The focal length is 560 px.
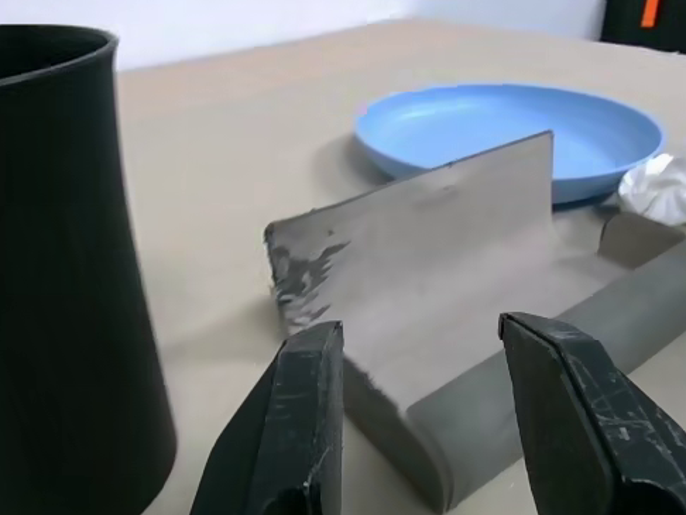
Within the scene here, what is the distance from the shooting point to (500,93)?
1.487 ft

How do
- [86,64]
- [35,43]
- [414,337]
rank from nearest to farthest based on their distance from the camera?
1. [86,64]
2. [35,43]
3. [414,337]

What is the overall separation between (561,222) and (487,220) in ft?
0.228

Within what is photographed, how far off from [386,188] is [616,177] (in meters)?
0.151

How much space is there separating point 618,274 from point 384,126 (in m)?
0.209

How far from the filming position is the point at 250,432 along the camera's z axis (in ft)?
0.229

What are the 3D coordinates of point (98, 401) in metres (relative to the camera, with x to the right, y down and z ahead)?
(-0.056, 0.033, 0.128)

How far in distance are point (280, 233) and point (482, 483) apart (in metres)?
0.093

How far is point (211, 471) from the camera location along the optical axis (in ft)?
0.216

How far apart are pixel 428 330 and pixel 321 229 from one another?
6.6cm

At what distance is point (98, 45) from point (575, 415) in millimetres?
138

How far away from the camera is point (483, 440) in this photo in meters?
0.141

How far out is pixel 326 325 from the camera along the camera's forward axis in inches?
4.38

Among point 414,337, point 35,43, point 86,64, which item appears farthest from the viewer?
point 414,337

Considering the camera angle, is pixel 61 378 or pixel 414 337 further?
pixel 414 337

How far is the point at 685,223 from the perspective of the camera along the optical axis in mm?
247

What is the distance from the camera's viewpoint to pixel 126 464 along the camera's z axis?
141 millimetres

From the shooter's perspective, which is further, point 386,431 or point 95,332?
point 386,431

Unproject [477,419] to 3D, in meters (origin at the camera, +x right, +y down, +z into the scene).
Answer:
(0.035, 0.042, 0.142)

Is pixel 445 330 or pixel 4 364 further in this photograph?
pixel 445 330

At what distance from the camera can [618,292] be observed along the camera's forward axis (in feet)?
0.626

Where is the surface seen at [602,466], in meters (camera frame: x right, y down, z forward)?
(0.031, 0.025, 0.063)

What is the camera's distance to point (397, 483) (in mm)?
158
